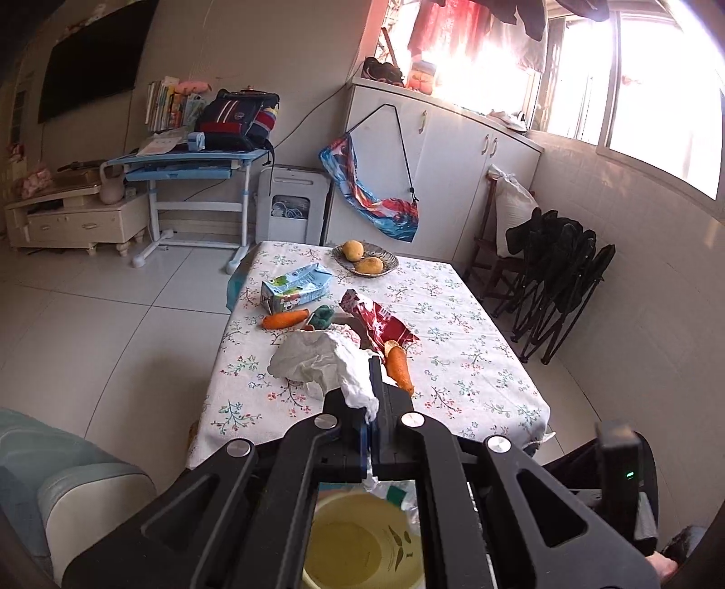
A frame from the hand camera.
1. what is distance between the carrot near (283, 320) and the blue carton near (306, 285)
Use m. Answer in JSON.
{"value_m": 0.083}
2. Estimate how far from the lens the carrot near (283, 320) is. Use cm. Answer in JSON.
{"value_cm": 41.3}
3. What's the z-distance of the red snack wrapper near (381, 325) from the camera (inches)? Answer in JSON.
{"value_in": 17.5}
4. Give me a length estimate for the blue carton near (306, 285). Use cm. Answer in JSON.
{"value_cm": 13.5}
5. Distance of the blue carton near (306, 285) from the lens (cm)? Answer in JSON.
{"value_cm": 47.1}
